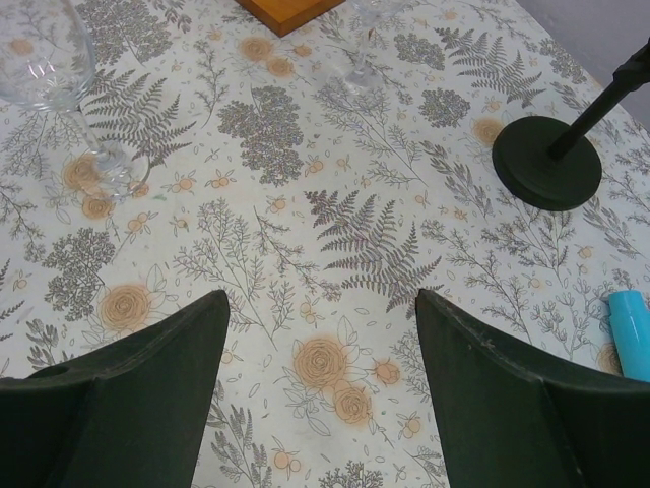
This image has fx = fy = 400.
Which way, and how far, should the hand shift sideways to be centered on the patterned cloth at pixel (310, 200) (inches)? It comes to 0.6 in left.
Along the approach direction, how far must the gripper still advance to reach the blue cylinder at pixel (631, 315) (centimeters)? Close to 9.6 cm.
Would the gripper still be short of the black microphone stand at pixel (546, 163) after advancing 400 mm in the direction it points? nope
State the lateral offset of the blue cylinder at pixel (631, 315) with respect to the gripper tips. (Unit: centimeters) That's 26.7 cm right.
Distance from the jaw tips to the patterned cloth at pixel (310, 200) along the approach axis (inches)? Close to 8.1 in.
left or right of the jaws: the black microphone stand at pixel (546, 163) It's right for the black microphone stand at pixel (546, 163).
